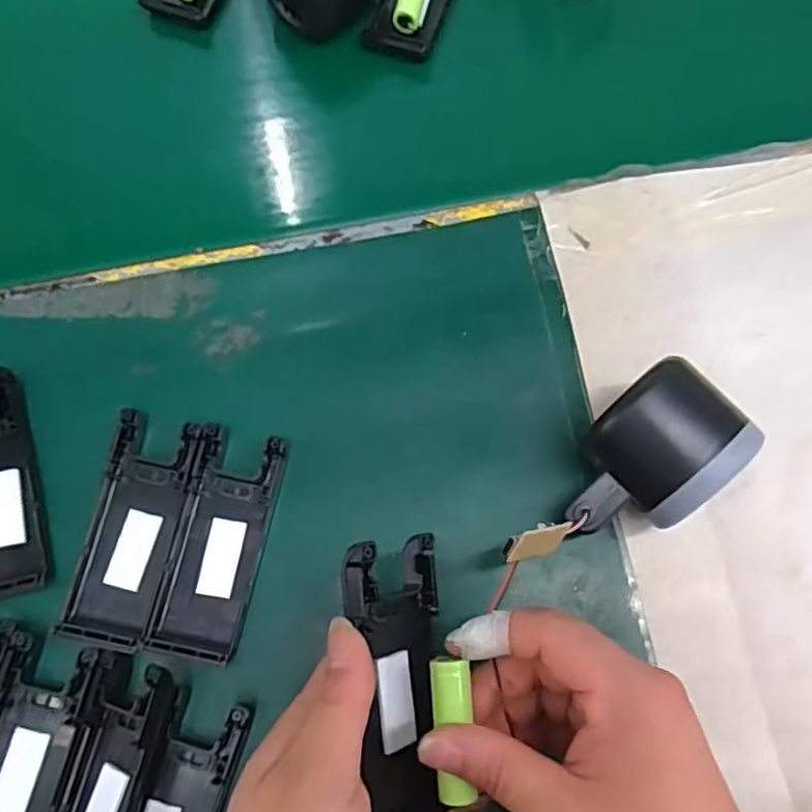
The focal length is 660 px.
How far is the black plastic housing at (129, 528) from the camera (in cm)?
29.7
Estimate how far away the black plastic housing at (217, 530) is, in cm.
29.7
